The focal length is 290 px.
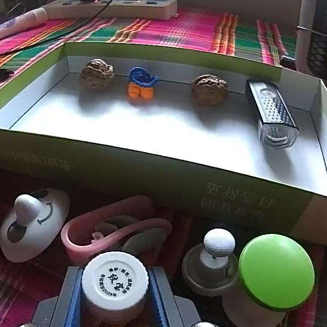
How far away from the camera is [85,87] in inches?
9.73

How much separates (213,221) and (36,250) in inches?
3.49

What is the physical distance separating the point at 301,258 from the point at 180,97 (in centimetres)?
16.7

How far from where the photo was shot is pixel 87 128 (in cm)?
20.2

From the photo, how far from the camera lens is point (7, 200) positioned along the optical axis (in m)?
0.15

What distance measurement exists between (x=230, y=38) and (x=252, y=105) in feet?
0.69

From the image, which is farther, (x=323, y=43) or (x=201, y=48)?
(x=201, y=48)

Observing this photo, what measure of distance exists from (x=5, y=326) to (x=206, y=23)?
0.48m

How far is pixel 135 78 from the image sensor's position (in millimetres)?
223

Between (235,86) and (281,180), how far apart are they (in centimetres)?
10.5

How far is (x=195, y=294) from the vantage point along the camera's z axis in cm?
11.9

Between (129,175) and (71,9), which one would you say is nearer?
(129,175)

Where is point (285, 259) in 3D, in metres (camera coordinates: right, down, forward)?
(0.050, 0.036, 0.102)

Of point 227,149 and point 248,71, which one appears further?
point 248,71

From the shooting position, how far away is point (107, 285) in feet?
0.34

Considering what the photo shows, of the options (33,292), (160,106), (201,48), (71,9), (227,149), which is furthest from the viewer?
(71,9)

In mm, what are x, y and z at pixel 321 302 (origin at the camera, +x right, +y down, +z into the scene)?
(83, 64, 116)

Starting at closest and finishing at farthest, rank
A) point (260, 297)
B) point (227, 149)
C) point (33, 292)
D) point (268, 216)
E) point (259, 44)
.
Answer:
1. point (260, 297)
2. point (33, 292)
3. point (268, 216)
4. point (227, 149)
5. point (259, 44)

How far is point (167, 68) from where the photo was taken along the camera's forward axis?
249mm

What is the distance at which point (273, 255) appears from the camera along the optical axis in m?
0.10

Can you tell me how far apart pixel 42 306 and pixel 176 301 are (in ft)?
0.15

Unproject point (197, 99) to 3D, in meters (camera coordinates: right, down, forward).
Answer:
(0.027, -0.050, 0.221)

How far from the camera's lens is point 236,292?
0.11 metres
